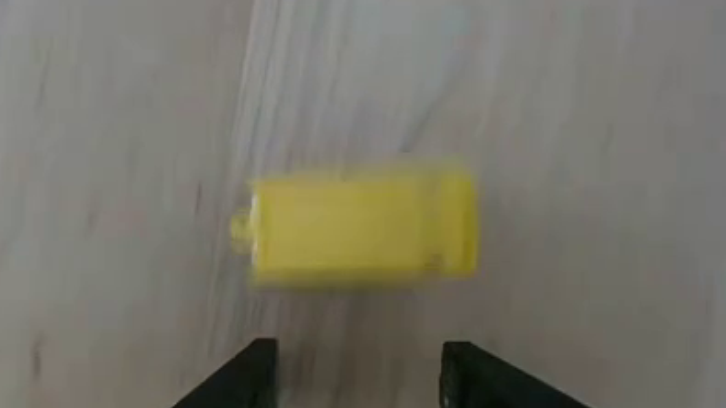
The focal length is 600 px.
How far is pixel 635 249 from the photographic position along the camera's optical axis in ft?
0.359

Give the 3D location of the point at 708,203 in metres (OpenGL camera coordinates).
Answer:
(0.060, 0.000, -0.111)

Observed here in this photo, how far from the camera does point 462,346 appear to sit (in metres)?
0.102

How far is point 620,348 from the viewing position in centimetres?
10.8

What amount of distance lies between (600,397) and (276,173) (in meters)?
0.070

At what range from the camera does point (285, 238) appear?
9.1 centimetres

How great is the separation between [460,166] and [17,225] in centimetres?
8.0

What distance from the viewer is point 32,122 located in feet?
0.336

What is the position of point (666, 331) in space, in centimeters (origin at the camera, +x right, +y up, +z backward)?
(5.3, -2.3, -10.9)

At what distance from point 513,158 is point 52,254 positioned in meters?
0.084

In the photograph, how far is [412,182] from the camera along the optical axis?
94 millimetres

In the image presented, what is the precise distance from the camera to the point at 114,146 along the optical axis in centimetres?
10.3

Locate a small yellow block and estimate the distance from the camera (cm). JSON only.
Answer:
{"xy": [361, 225], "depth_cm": 9.2}

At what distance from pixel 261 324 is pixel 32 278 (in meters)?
0.043

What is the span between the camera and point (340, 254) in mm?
91
